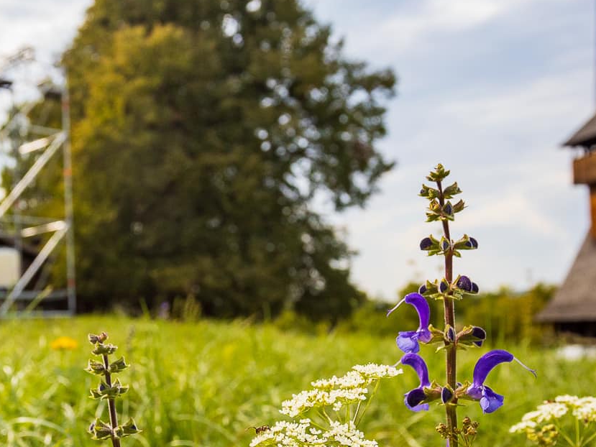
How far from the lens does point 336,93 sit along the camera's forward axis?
1778 cm

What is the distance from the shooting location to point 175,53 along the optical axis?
14.9 meters

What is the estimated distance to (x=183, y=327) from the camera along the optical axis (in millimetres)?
4280

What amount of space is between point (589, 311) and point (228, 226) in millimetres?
11689

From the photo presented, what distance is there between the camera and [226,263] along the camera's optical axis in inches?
579

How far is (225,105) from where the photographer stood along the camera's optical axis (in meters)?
16.0

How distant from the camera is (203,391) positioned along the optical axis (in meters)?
2.20

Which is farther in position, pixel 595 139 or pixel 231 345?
pixel 595 139

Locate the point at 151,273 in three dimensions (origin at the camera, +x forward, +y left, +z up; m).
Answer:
(14.53, 2.87, -0.97)

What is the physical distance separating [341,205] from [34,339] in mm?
14788

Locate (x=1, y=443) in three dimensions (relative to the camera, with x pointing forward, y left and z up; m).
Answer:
(1.51, 0.63, -0.47)

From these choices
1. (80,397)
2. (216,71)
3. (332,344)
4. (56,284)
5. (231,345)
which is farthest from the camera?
(216,71)

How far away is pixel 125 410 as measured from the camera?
1.82 meters

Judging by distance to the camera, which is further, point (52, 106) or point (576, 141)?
point (576, 141)

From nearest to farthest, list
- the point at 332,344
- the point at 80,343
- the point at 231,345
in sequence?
the point at 80,343 → the point at 231,345 → the point at 332,344

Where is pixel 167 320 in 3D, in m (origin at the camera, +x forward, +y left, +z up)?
(4.60, 0.81, -0.60)

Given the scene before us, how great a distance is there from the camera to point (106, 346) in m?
0.65

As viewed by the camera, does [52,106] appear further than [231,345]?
Yes

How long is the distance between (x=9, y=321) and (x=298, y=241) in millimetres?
11825

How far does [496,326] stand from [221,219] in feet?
40.2

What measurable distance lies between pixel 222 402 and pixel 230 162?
13.5 meters

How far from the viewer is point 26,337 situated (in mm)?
3632

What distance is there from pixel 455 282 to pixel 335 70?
17.3 metres
